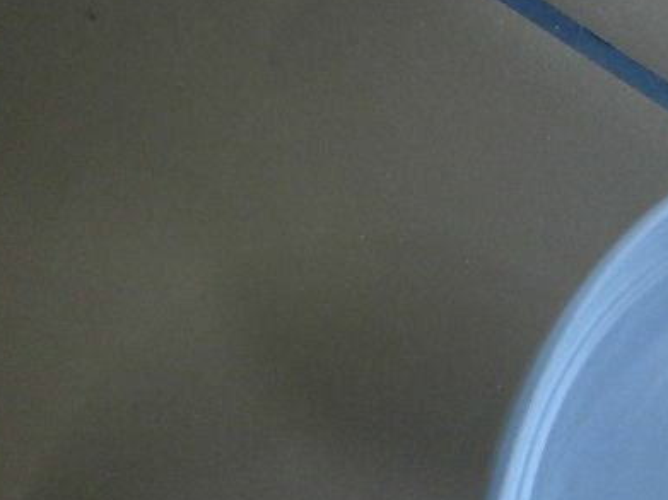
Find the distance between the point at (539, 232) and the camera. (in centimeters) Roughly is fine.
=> 28 centimeters
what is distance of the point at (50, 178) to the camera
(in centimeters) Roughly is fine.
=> 25 centimeters
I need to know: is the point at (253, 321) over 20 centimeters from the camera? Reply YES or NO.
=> YES
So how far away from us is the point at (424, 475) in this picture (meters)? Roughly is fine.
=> 0.28 meters
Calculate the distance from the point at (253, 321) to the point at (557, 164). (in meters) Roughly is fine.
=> 0.12 meters
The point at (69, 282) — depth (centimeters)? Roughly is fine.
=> 25 centimeters
